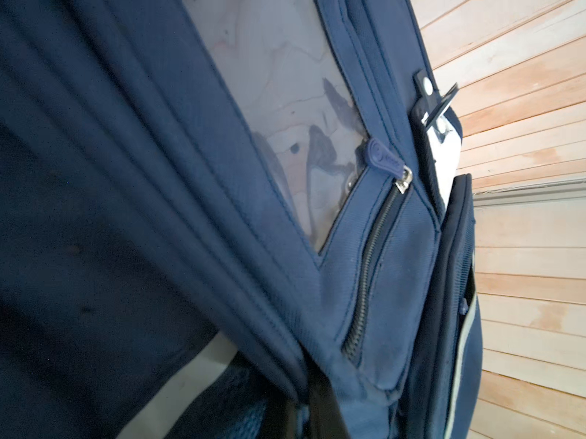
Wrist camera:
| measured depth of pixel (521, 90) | 42.7 cm. |
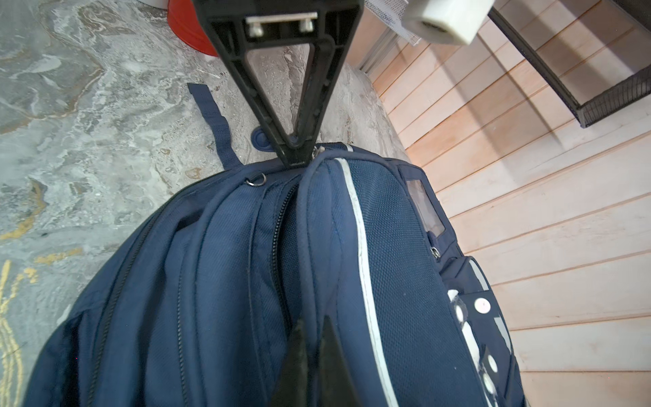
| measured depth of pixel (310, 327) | 8.3 cm. |
